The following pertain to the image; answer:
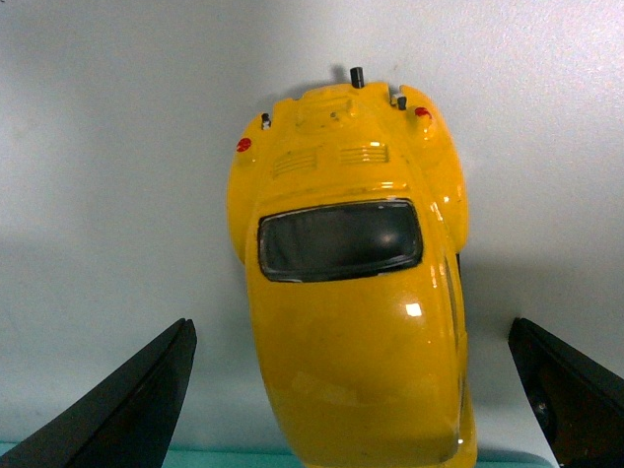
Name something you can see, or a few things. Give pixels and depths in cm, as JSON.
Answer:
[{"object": "yellow beetle toy", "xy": [355, 322], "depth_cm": 6.3}, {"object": "white table", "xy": [114, 144], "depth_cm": 9.3}]

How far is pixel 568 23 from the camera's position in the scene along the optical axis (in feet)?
0.236

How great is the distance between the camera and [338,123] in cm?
6.9

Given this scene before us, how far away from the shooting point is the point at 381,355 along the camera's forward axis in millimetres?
64

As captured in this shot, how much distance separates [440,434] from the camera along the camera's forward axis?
0.068 metres

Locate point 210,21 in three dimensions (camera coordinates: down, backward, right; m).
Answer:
(-0.043, -0.080, -0.021)

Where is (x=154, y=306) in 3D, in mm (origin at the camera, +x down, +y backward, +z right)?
(21, -111, -45)

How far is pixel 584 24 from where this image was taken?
0.072 m

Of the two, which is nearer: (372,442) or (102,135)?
(372,442)

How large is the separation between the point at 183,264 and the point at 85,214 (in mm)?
29

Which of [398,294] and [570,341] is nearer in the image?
[398,294]

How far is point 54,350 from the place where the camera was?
126mm

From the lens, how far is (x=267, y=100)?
84mm

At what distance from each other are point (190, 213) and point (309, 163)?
0.042m

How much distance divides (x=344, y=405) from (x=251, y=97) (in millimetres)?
64

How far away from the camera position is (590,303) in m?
0.095

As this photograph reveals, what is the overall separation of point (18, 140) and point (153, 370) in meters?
0.067
